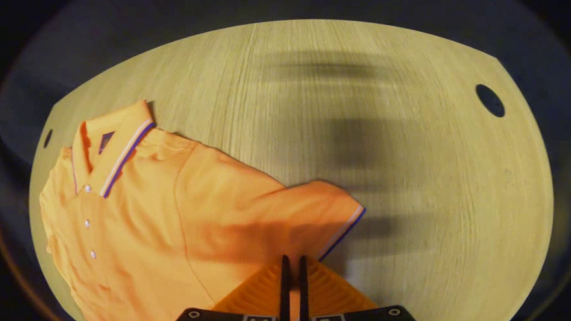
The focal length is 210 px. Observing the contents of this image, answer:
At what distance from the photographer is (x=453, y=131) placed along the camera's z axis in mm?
146

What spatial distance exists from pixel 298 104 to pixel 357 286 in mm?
169

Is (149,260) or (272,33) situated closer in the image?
(149,260)

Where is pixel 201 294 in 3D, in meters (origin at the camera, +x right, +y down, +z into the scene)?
(-0.067, 0.117, 0.120)

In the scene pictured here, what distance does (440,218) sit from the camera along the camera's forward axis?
0.125 metres

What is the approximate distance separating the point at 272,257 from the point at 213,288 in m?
0.059

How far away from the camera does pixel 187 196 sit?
0.146 meters

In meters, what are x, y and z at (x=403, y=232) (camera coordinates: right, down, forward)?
(0.087, 0.059, 0.126)

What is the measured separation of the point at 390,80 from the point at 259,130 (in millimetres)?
135

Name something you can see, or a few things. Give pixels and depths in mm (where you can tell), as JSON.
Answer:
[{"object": "orange shirt", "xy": [146, 218], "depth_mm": 143}, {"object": "wooden tabletop", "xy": [425, 192], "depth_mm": 133}, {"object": "collar", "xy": [110, 141]}, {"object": "sleeve", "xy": [321, 218], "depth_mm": 131}]

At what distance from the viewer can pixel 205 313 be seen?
5.9 cm

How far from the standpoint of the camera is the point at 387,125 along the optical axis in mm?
154

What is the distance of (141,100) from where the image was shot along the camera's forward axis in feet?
0.642

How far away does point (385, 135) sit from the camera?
151 millimetres

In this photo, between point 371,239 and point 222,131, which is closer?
point 371,239

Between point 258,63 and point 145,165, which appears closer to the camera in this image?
point 145,165

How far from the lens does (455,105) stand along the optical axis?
0.507ft

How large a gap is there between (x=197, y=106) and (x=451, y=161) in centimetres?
23.8
